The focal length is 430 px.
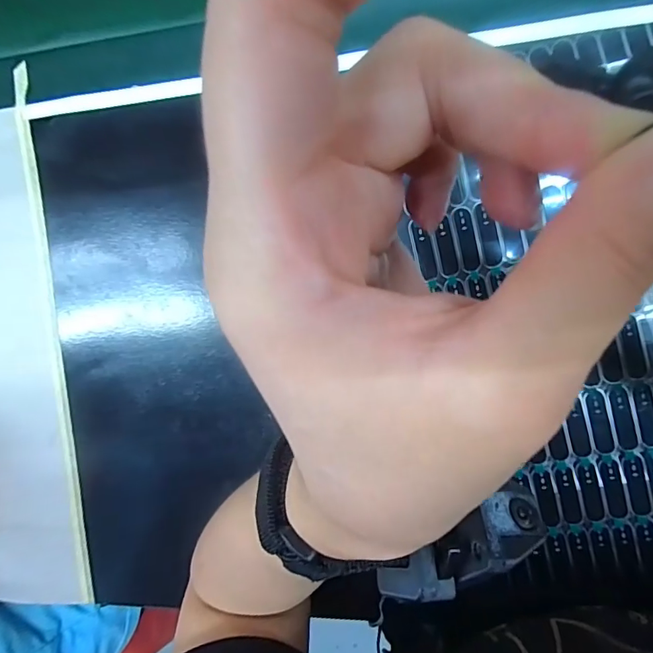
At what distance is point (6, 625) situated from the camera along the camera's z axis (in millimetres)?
481

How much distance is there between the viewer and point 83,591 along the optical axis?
1.173 ft

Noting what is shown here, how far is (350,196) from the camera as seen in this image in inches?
2.53

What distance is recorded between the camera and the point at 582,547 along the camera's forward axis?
25.9 cm

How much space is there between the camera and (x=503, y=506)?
14.3cm

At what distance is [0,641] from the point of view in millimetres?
472

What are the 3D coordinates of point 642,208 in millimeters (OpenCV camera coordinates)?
(43, -16, 54)

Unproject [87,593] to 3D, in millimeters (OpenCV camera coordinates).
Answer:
(-176, 199, 359)

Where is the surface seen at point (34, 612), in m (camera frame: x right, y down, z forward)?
(-0.297, 0.295, 0.502)

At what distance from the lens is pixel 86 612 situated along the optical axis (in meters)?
0.537

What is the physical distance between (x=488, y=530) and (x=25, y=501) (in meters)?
0.365

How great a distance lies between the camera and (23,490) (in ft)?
1.194

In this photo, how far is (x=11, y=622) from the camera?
48.5 cm
